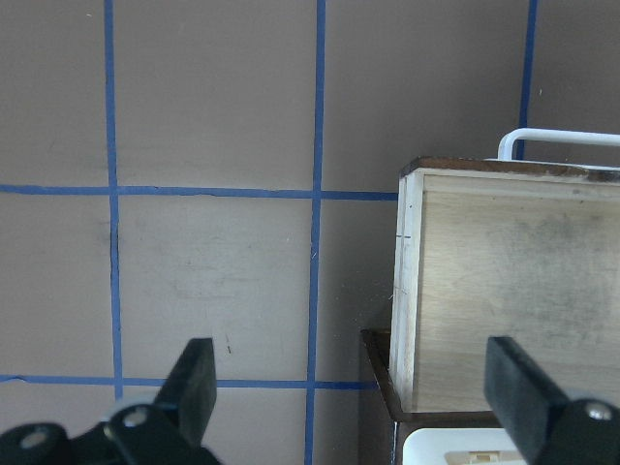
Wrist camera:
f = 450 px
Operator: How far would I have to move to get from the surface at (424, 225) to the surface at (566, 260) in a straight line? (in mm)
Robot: approx 140 mm
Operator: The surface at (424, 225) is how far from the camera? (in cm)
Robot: 43.2 cm.
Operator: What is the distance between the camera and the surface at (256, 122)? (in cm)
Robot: Its depth is about 52.5 cm.
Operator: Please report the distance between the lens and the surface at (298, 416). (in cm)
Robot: 56.8 cm, roughly.
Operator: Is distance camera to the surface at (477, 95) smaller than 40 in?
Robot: Yes
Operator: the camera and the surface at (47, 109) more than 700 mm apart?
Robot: No
